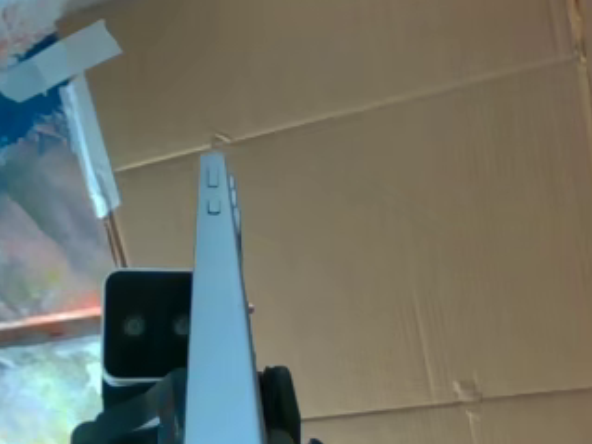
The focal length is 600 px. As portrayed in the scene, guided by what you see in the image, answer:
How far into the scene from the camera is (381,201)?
0.754 metres

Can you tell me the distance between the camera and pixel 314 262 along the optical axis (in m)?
0.775

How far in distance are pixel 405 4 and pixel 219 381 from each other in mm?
704

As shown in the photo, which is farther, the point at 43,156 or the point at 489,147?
the point at 43,156

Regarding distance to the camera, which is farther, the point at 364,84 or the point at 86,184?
the point at 86,184

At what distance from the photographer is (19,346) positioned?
84.5 centimetres

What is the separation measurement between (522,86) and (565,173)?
10.8 cm

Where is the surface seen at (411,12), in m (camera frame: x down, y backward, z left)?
(-0.235, -0.722, -0.125)

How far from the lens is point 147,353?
0.212 metres

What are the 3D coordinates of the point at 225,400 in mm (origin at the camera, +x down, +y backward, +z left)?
(24, -80, 10)

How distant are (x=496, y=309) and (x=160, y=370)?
24.21 inches

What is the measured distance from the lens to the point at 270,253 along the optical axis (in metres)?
0.779

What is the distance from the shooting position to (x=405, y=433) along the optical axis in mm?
790

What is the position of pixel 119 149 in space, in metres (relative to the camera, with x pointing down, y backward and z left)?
(-0.096, -0.784, 0.235)

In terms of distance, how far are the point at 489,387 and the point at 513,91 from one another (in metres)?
0.350

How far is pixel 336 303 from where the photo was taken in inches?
30.64

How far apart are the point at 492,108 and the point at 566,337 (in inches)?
11.03

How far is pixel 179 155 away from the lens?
2.546 feet

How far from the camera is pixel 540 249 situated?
73.8 centimetres

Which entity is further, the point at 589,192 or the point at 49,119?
the point at 49,119

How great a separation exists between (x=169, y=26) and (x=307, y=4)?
0.171m
